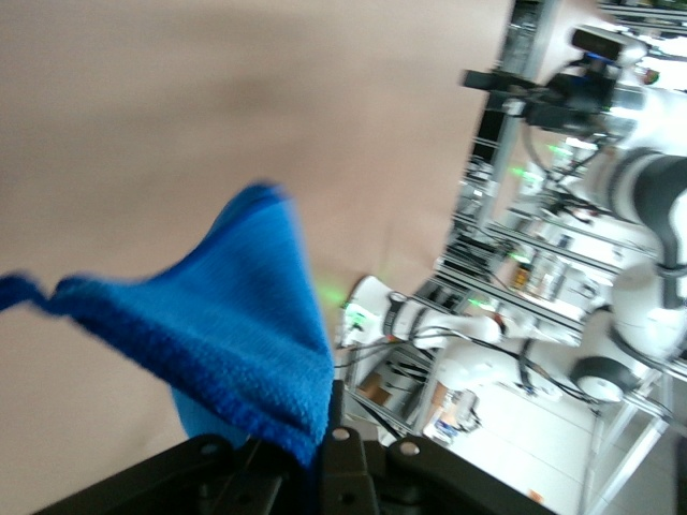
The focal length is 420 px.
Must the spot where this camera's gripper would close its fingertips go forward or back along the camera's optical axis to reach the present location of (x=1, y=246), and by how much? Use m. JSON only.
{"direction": "forward", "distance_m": 0.260}

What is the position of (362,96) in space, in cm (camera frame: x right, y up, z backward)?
(3.2, 34.0, -84.9)

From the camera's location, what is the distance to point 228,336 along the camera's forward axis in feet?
0.397

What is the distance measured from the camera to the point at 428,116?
114.7 cm

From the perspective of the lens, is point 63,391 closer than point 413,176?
Yes

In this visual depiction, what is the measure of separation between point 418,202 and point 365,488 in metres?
1.285

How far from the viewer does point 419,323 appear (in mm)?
1107

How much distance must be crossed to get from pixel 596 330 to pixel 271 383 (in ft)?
2.974

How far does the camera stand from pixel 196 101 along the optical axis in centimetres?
54.7

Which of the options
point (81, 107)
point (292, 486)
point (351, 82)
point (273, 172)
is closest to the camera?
point (292, 486)

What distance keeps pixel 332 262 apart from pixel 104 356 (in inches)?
21.52

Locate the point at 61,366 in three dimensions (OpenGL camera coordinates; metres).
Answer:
(-0.366, -0.134, -0.529)

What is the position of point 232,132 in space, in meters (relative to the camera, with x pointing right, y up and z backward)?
(-0.169, 0.192, -0.614)

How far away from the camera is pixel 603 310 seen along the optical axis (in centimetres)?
85.4

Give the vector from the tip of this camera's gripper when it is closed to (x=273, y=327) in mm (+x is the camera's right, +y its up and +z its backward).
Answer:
(-13, 41, 29)

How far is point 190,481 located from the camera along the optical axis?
0.101 m

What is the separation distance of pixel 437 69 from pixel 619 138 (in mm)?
635

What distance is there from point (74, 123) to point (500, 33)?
4.445ft

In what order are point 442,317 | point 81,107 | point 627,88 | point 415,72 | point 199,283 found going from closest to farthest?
point 199,283
point 81,107
point 627,88
point 415,72
point 442,317

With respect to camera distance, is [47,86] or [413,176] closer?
[47,86]

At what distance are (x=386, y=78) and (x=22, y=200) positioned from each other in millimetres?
720

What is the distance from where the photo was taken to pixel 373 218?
1.100 metres

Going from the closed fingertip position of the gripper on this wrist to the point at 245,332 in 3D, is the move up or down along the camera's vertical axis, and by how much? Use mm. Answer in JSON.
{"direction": "up", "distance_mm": 41}

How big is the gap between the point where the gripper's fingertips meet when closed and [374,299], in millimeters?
1013

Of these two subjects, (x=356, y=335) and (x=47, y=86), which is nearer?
(x=47, y=86)

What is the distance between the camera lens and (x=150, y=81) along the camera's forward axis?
48.6 centimetres

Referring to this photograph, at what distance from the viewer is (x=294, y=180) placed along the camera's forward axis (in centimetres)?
77.5
